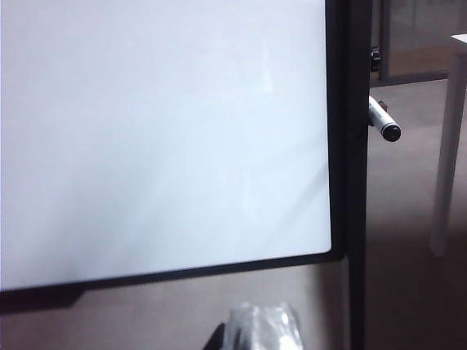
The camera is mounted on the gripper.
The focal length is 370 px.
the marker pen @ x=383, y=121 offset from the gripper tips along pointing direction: 269 mm
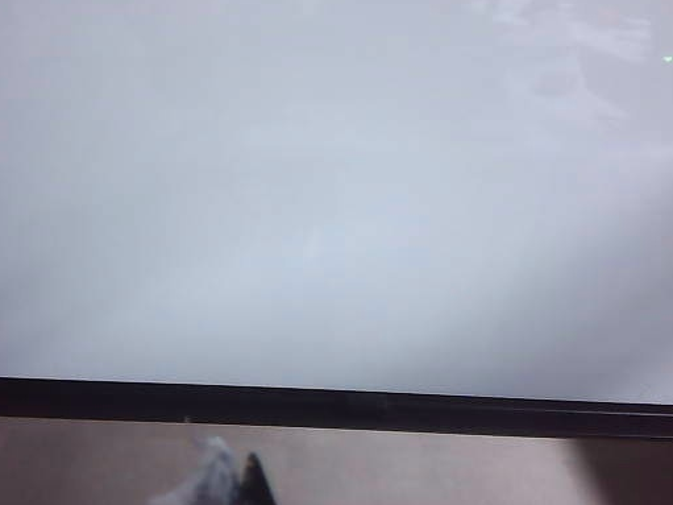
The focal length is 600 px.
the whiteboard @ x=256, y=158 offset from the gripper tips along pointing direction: 300 mm
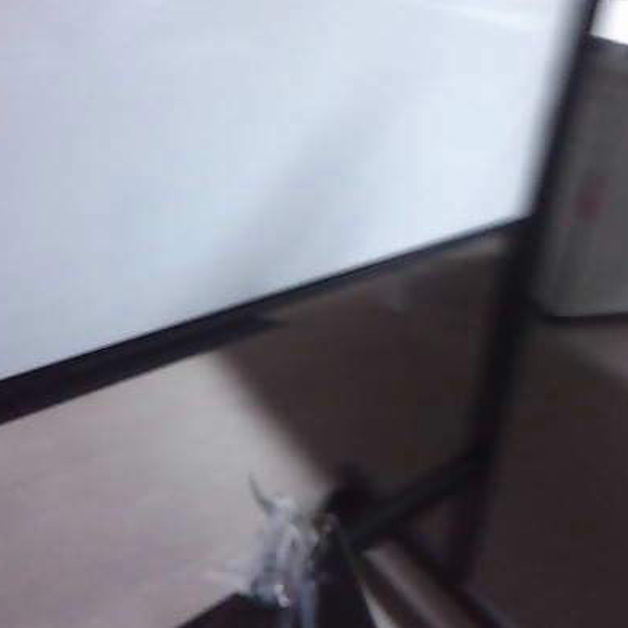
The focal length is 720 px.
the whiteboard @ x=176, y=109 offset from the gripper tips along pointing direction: 373 mm
